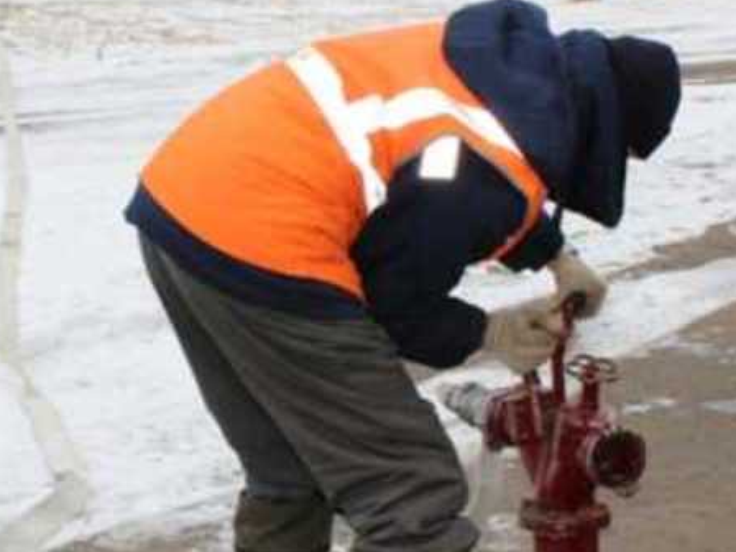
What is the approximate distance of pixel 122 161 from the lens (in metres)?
10.8

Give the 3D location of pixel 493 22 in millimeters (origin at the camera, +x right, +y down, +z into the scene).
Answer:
(198, -402, 3198)

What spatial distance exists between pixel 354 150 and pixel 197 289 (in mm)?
362

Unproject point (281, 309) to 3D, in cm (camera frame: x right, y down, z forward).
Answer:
(-13, 5, 314)

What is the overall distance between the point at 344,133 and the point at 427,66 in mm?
178

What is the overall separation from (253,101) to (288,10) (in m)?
23.4

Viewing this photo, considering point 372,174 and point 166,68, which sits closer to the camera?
point 372,174

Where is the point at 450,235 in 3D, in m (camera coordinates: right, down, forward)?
(0.13, -0.06, 3.09)

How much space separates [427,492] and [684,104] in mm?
10145

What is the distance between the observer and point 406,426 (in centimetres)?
323

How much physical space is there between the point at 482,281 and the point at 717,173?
9.30ft

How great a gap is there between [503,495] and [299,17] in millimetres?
20073

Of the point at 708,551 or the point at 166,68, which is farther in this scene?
the point at 166,68

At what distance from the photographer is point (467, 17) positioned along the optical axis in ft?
10.6

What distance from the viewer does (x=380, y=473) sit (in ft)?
10.6

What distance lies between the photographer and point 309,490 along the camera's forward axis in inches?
141

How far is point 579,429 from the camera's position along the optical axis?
333cm

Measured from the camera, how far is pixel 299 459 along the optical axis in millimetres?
3471

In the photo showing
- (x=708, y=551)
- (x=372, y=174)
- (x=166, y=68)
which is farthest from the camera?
(x=166, y=68)

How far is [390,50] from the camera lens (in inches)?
126

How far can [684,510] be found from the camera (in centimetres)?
521

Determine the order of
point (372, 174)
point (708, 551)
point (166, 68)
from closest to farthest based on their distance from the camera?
1. point (372, 174)
2. point (708, 551)
3. point (166, 68)

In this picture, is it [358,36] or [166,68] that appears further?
[166,68]
